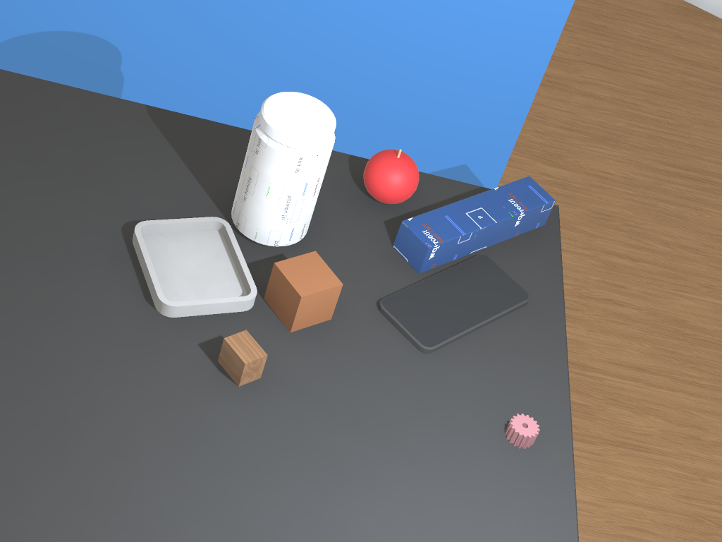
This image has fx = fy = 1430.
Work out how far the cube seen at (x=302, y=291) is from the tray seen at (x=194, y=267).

About 12 cm apart.

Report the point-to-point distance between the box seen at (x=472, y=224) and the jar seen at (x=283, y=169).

roughly 23 cm

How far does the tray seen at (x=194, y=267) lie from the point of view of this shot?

It's 140 cm away.

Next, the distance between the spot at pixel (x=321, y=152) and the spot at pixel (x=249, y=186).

About 9 cm.

